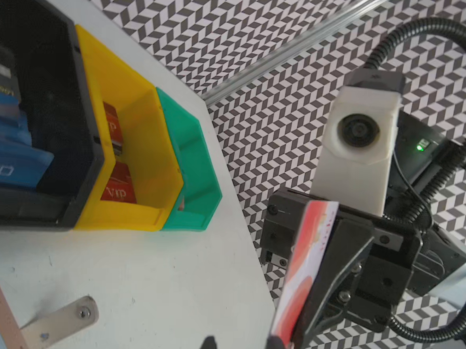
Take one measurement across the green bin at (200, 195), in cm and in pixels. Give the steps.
Actual size ≈ 18.9 cm
Edges: (188, 112), (192, 230)
Size in the image = √((192 − 188)² + (230 − 112)²) = 118 px
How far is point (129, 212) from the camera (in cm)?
29.0
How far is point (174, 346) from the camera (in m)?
0.338
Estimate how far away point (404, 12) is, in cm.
73.6
